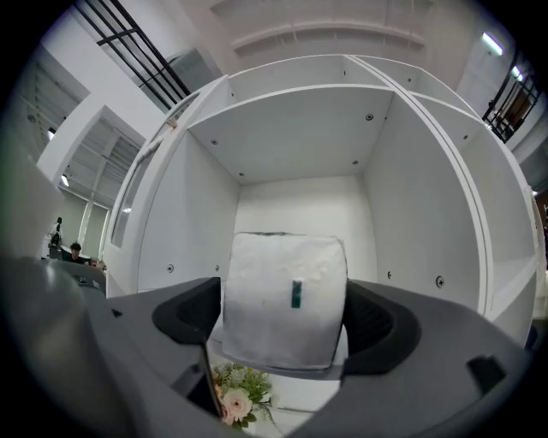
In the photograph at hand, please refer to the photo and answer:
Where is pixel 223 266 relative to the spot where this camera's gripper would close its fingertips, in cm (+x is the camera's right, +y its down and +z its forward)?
(-13.5, 7.7, 21.2)

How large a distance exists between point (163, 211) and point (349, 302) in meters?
0.265

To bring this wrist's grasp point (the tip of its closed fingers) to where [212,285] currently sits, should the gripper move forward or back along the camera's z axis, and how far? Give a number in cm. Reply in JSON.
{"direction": "back", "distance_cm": 3.4}

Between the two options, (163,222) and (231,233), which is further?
(231,233)

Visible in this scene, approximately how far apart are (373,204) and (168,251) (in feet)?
1.450

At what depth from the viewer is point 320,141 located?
241 millimetres

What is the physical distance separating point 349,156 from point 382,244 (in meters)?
0.215

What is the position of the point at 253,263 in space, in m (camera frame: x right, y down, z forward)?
(-0.014, 0.028, 0.074)

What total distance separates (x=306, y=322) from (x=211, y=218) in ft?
0.975

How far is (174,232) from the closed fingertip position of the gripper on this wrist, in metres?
0.197

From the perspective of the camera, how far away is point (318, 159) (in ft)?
0.958

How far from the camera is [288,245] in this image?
2.87 inches

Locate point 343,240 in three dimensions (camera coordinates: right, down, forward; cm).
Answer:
(16.6, 5.7, 29.5)

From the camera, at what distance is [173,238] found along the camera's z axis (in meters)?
0.191

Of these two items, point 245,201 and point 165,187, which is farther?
point 245,201

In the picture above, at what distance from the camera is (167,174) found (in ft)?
0.589

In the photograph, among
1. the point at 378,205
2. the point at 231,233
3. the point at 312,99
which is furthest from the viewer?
the point at 231,233

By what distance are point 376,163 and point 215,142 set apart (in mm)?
366

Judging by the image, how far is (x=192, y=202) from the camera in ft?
0.777

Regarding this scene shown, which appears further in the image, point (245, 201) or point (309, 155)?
point (245, 201)

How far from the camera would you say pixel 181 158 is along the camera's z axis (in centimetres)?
20.5

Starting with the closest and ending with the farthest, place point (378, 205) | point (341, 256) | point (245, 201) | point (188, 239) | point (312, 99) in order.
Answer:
1. point (341, 256)
2. point (312, 99)
3. point (188, 239)
4. point (378, 205)
5. point (245, 201)

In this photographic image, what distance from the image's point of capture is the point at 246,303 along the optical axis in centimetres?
6.7

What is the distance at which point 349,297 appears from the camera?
0.216ft

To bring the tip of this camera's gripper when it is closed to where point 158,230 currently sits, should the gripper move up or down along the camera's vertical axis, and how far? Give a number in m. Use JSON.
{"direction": "up", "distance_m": 0.032}

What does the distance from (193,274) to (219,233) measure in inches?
4.83

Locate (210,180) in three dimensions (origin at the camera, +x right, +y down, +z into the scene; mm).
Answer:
(-161, -92, 288)
